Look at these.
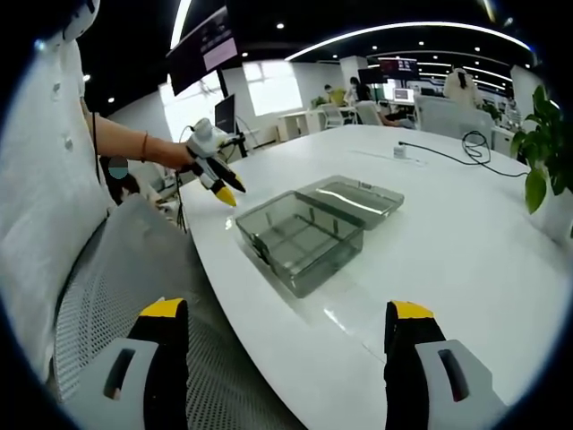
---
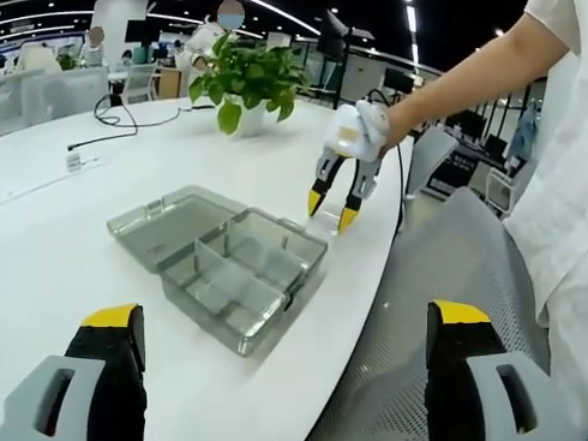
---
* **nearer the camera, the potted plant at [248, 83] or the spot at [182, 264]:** The spot at [182, 264]
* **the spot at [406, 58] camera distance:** 465 cm
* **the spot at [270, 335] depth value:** 24 cm
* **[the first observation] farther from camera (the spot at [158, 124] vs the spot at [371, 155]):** The spot at [158, 124]
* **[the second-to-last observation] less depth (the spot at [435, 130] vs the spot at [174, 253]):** The spot at [174, 253]
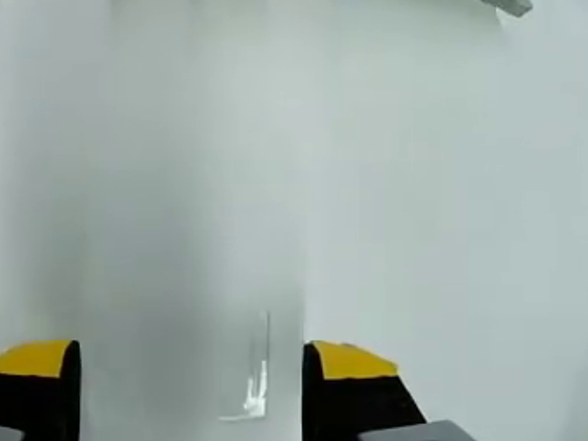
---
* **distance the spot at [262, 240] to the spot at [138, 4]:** 12 cm
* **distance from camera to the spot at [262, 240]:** 14 cm
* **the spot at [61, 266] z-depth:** 12 cm
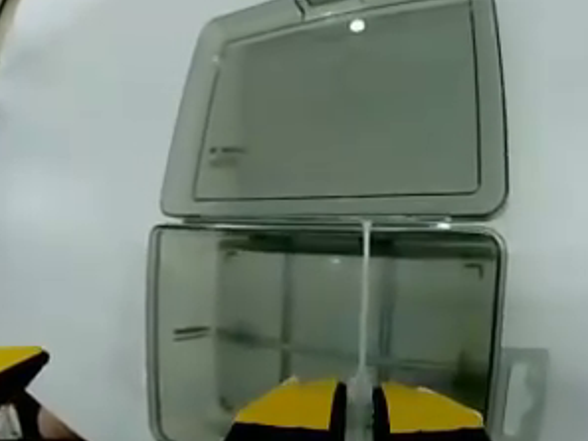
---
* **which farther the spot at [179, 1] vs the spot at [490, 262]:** The spot at [179, 1]
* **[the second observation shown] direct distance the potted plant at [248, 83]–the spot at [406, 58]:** 597 cm
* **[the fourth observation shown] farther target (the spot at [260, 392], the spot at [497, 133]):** The spot at [260, 392]
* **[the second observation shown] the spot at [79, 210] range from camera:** 30 cm
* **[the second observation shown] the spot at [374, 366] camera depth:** 22 cm
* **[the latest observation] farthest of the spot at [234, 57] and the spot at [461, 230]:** The spot at [234, 57]
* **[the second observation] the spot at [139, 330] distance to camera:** 9 cm
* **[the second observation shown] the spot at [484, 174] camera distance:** 217 cm
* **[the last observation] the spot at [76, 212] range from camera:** 34 cm
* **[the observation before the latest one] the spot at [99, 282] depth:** 12 cm
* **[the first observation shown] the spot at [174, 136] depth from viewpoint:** 384 cm
